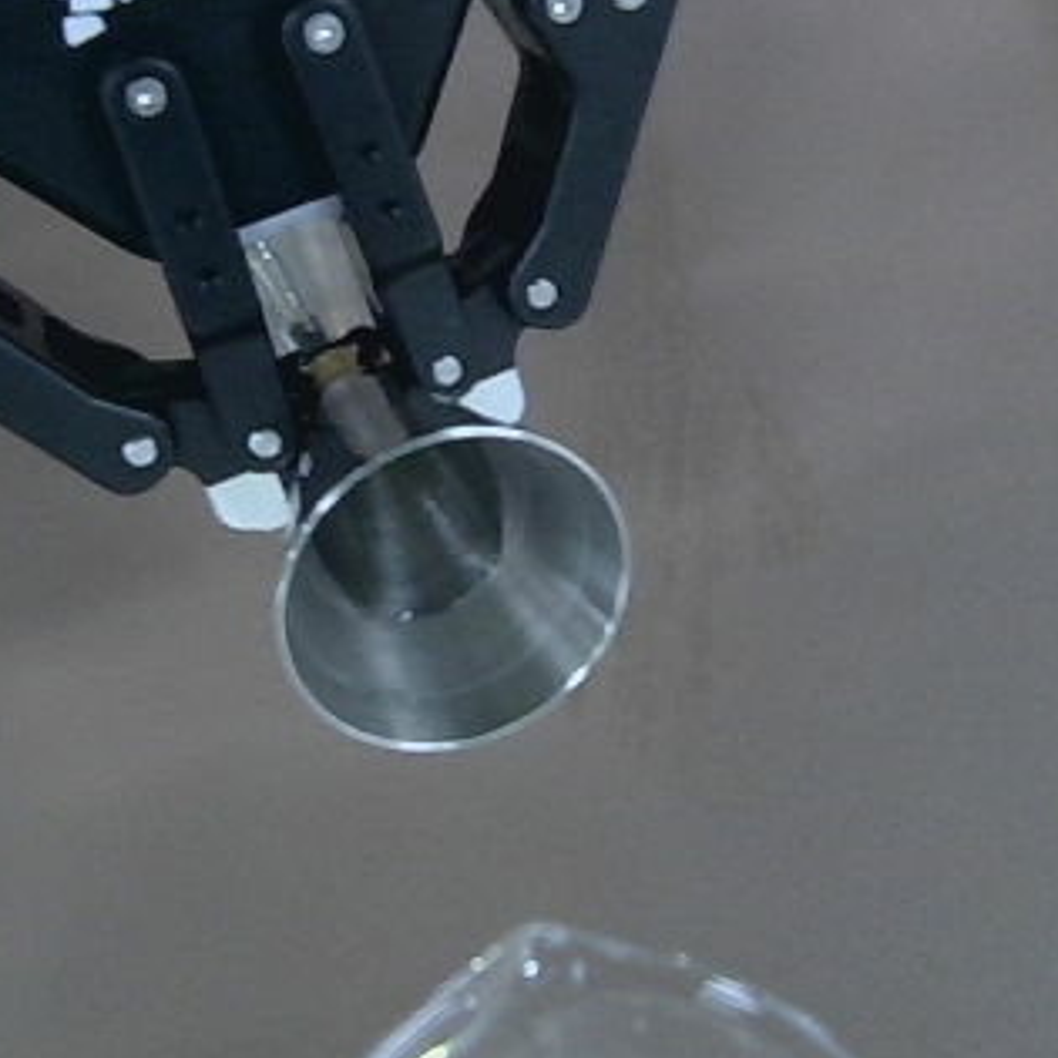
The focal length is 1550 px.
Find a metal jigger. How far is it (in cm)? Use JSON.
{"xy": [455, 586], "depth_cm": 23.0}
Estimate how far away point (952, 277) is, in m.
0.37
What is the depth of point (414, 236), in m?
0.21
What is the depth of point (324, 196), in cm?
20.9
